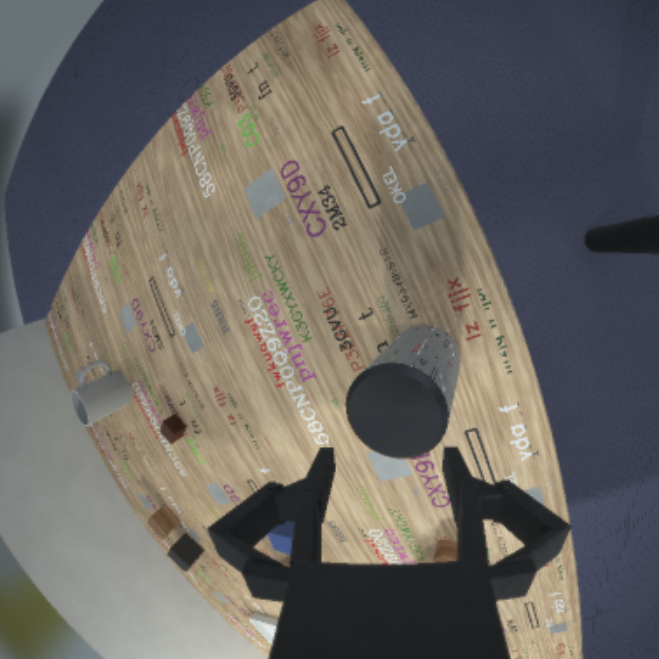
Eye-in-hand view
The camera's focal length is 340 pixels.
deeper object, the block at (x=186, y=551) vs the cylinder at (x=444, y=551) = The block.
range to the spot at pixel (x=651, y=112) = 655 millimeters.
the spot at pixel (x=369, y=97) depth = 270 millimeters.
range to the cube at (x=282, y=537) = 397 millimeters.
